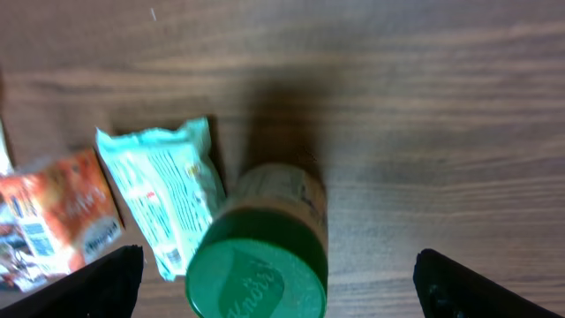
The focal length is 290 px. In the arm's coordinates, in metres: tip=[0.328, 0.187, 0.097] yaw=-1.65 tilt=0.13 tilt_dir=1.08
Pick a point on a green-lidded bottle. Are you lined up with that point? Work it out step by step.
Green-lidded bottle: at (258, 270)
Where the gripper would land: (299, 155)
Gap right in the image ~ -0.011 m
Gap up in the image ~ -0.019 m
Image right, in the arm's axes = (cos(yaw), sin(yaw)) = (cos(-1.65), sin(-1.65)) = (-0.079, -0.997)
Image up, in the arm's axes = (-sin(yaw), cos(yaw)) = (0.997, -0.079)
Move = gap right * image right + gap up * image up = -0.011 * (-0.079, -0.997) + (-0.019) * (0.997, -0.079) = (-0.018, 0.012) m
Target = tip + move = (0.328, 0.187) + (-0.018, 0.012) = (0.310, 0.199) m
Distance to move = sqrt((-0.018)**2 + 0.012**2) = 0.022 m
Lined up (within 0.02 m)? 0.022 >= 0.02, so no
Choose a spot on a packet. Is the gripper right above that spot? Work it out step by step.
Packet: at (157, 162)
Where the gripper would land: (299, 155)
Gap right in the image ~ -0.084 m
Gap up in the image ~ 0.001 m
Image right, in the arm's axes = (cos(yaw), sin(yaw)) = (cos(-1.65), sin(-1.65)) = (-0.079, -0.997)
Image up, in the arm's axes = (-sin(yaw), cos(yaw)) = (0.997, -0.079)
Move = gap right * image right + gap up * image up = -0.084 * (-0.079, -0.997) + 0.001 * (0.997, -0.079) = (0.008, 0.084) m
Target = tip + move = (0.328, 0.187) + (0.008, 0.084) = (0.336, 0.271) m
Distance to move = sqrt(0.008**2 + 0.084**2) = 0.084 m
Lined up (within 0.02 m)? 0.084 >= 0.02, so no
